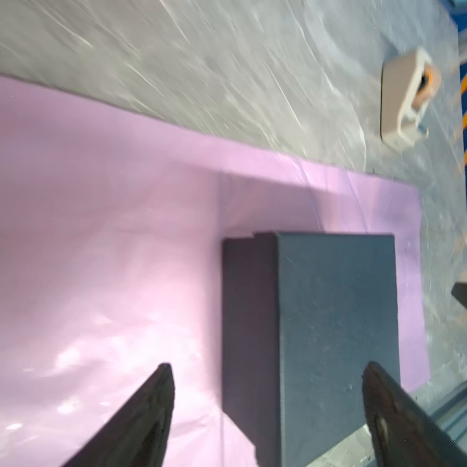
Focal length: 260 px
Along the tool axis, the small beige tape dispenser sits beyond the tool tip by 32.1cm.
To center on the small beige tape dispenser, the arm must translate right.
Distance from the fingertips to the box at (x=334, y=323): 9.3cm.
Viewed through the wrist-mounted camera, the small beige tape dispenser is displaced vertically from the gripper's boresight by 8.0cm up.
